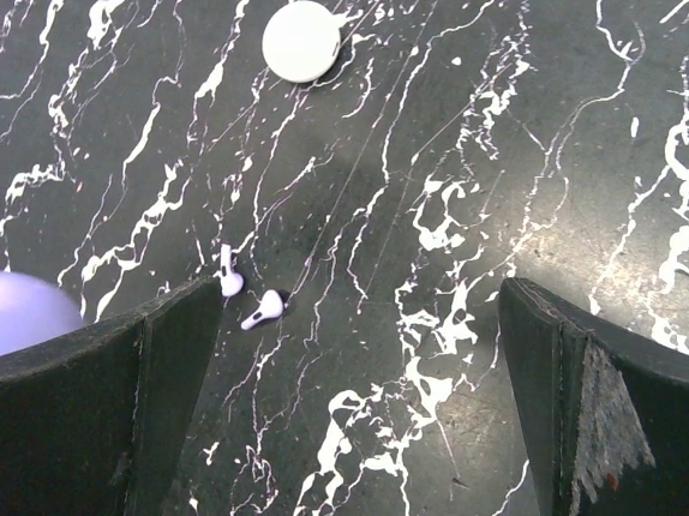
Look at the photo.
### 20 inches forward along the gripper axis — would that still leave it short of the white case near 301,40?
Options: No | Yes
No

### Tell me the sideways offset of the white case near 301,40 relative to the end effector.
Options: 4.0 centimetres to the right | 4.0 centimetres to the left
4.0 centimetres to the left

